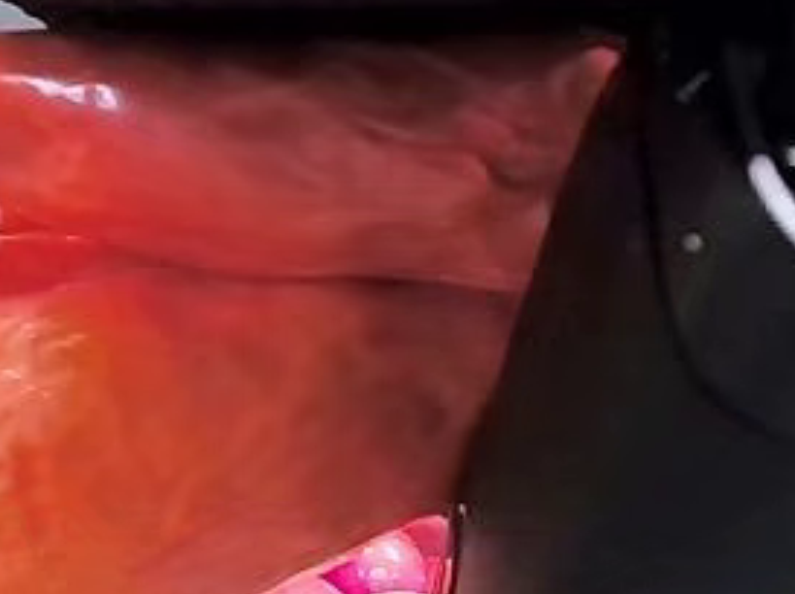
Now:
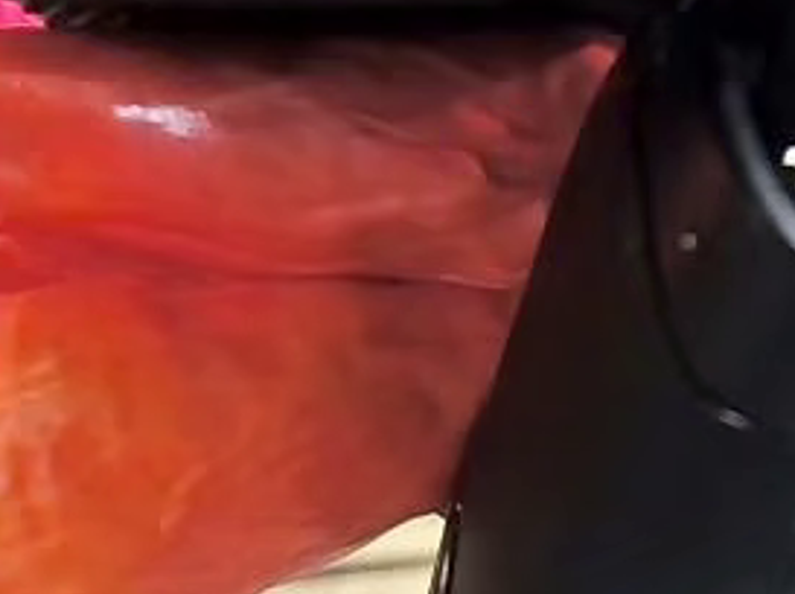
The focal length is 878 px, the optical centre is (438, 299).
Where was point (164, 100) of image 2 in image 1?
moved
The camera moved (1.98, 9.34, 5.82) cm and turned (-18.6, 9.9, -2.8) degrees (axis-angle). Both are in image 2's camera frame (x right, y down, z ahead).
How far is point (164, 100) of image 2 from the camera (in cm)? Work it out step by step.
In image 1: it moved, so can't triangulate
Depth by eye ≈ 6.8 cm
